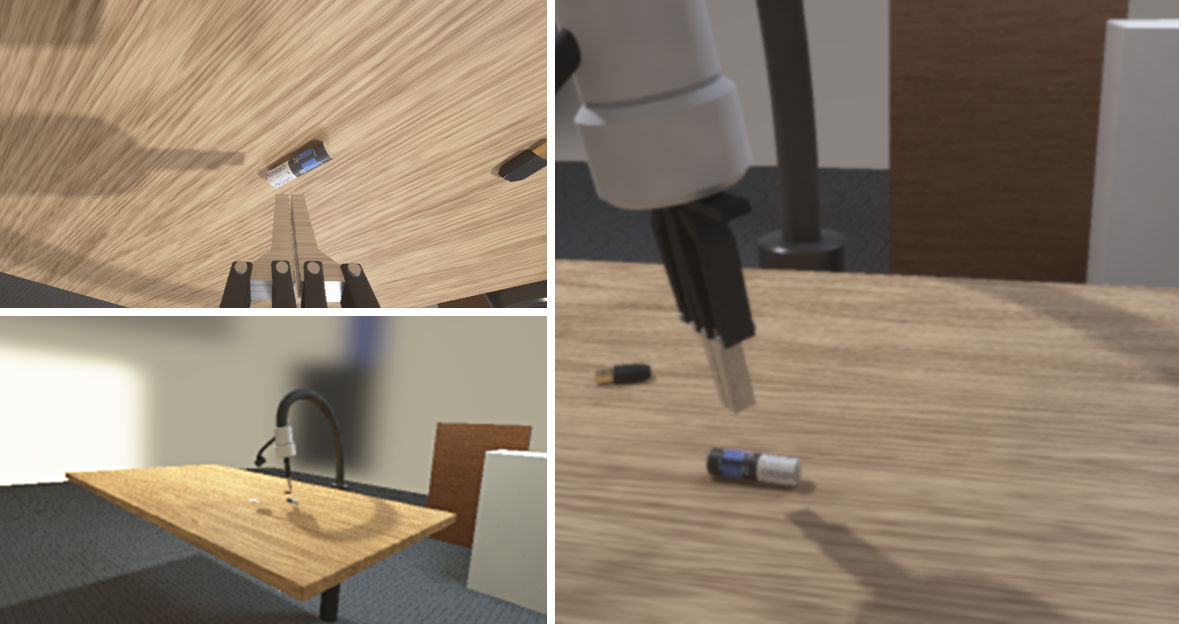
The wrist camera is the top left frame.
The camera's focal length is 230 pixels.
Say whether the arm needs to shift left or right to align with the USB stick. Reply in plain English. Should be right.
The battery: offset from the fingertips, in the hand frame? Reply in plain English. Looks like 1.0 cm to the right, 0.1 cm up and 3.9 cm forward.
Is the USB stick beyond where the jaws end up after a 10 cm advance along their pointing direction? nope
